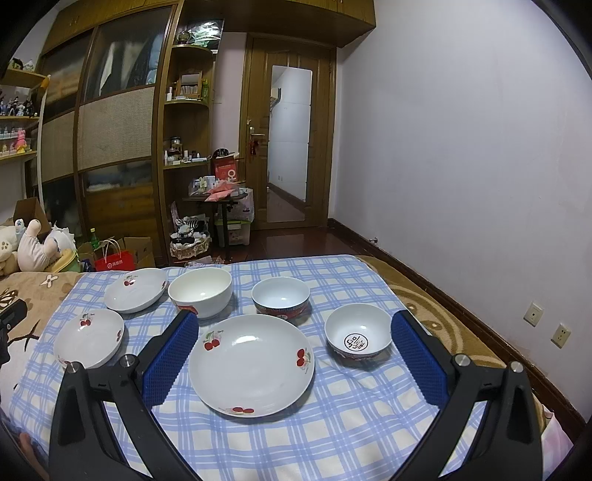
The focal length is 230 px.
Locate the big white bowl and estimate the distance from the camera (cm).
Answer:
(199, 291), 46.2 cm

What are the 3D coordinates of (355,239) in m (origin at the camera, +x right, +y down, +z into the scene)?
(0.542, -0.053, 2.020)

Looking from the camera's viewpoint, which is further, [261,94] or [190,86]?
[261,94]

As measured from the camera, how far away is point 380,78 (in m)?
1.340

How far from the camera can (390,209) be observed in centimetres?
154.0

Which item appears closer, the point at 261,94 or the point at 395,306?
the point at 395,306

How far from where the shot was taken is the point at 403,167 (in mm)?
1358

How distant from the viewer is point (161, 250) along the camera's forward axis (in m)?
1.420

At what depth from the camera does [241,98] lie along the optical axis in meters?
1.698

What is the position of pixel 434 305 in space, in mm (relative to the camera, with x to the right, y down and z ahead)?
(343, 147, 473)

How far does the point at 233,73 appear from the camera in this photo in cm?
157.4

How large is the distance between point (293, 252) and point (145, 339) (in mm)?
1531

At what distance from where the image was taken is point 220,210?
171.5 cm

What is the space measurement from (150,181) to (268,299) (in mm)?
1346

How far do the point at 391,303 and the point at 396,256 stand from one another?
1.178 meters

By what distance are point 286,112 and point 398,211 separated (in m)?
1.372

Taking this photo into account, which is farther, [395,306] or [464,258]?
[464,258]

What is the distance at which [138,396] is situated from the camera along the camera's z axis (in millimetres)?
46
